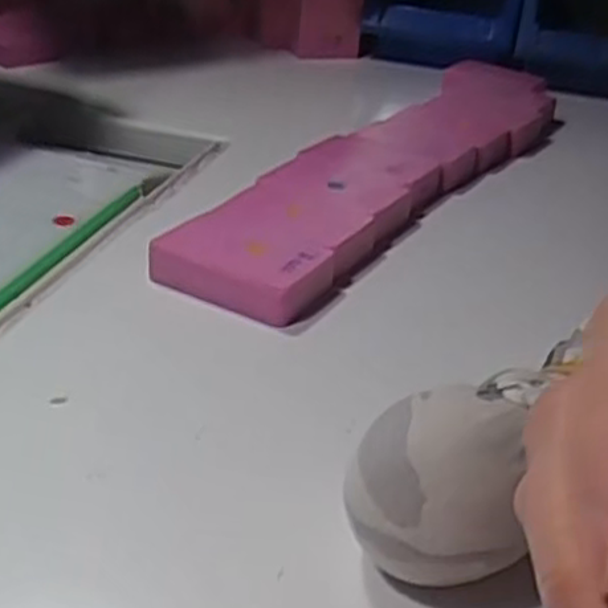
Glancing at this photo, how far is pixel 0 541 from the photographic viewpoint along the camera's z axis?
29.3 centimetres

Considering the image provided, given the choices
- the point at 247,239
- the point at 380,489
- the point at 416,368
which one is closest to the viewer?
the point at 380,489

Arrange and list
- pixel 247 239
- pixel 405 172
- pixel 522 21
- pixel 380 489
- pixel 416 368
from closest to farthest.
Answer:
pixel 380 489 < pixel 247 239 < pixel 416 368 < pixel 405 172 < pixel 522 21

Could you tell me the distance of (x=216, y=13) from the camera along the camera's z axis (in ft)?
2.342

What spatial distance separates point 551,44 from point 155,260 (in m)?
0.421

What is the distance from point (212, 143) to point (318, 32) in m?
0.238

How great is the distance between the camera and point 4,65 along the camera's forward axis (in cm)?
64.3

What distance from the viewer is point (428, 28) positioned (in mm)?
705

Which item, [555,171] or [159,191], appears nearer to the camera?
[159,191]

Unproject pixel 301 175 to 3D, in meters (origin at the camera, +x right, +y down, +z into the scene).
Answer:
(-0.001, -0.066, 0.460)

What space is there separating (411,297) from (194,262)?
0.117m

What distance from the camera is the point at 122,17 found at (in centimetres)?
73.0

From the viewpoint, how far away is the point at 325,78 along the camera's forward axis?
2.325ft

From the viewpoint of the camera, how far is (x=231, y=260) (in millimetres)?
382

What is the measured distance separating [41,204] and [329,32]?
1.239ft

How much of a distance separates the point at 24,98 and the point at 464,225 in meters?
0.308

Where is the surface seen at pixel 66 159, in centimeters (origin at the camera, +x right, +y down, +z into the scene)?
(-12.9, -7.8, 49.3)

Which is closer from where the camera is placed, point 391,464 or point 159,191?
point 391,464

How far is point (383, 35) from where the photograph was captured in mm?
713

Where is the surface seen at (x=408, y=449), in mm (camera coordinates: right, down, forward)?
(28, 39, 239)

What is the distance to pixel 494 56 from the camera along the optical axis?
0.706 metres

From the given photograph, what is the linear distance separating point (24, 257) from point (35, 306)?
29mm

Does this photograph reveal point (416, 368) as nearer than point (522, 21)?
Yes
